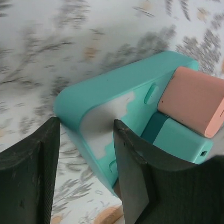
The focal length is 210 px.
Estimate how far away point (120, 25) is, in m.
0.17
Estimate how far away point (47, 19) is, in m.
0.15
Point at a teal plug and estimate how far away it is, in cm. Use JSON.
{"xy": [182, 141], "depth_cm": 15.4}
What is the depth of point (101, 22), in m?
0.17
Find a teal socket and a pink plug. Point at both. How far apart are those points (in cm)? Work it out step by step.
Teal socket: pixel (114, 89), depth ≈ 14.3 cm
Pink plug: pixel (197, 101), depth ≈ 15.1 cm
Gap in the image plane ≈ 6.2 cm
Depth gap = 15.1 - 14.3 = 0.8 cm
Straight-line distance = sqrt(gap in the image plane^2 + depth gap^2) = sqrt(6.2^2 + 0.8^2) = 6.3 cm
